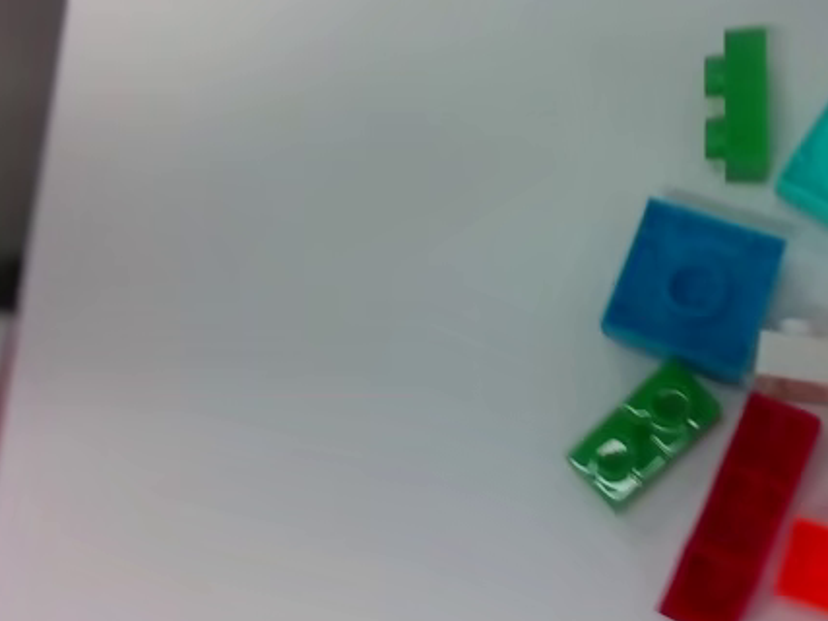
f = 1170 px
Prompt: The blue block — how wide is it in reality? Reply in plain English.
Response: Best guess: 0.032 metres.

